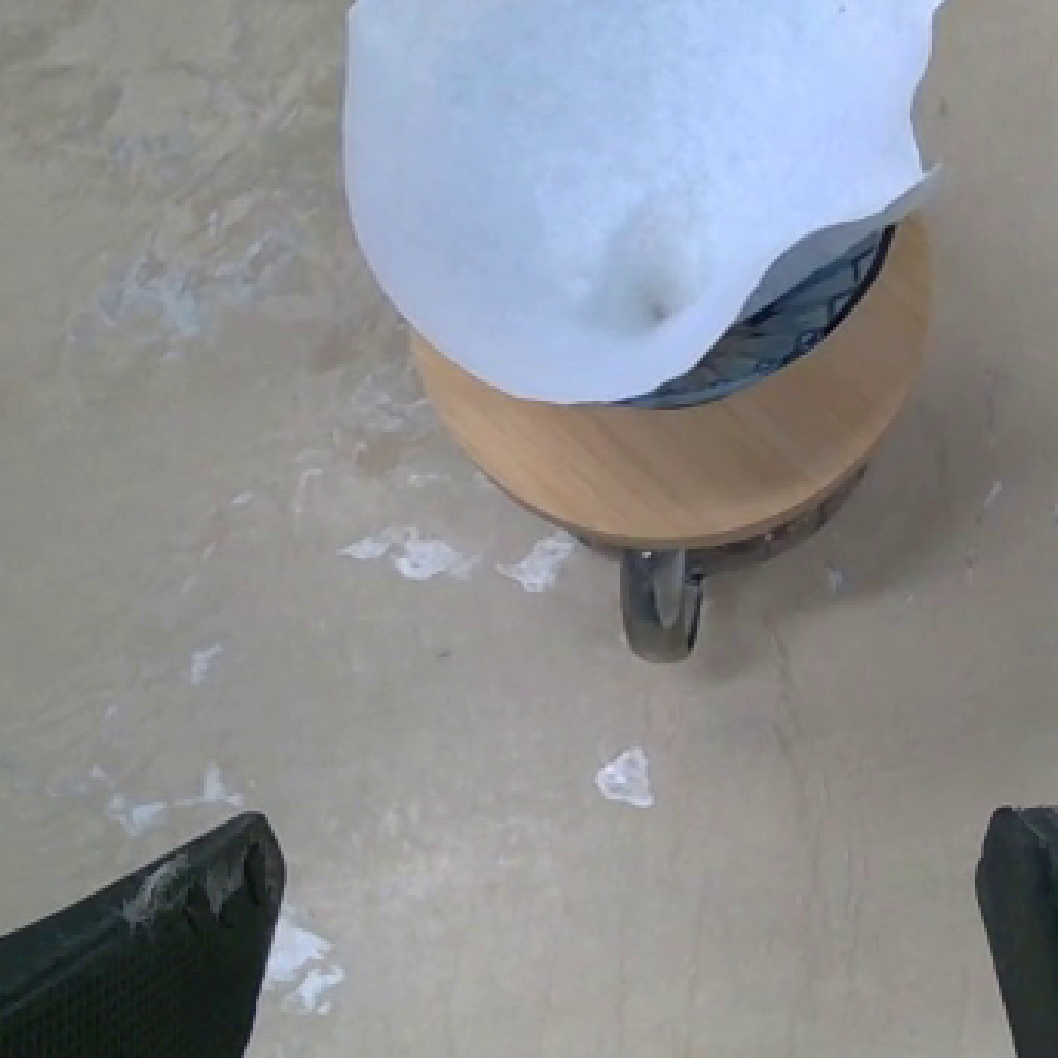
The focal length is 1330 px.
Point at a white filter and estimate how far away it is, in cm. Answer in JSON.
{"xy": [636, 50], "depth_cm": 26.3}
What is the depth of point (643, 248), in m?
0.288
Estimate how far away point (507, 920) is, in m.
0.382
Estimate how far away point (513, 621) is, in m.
0.398
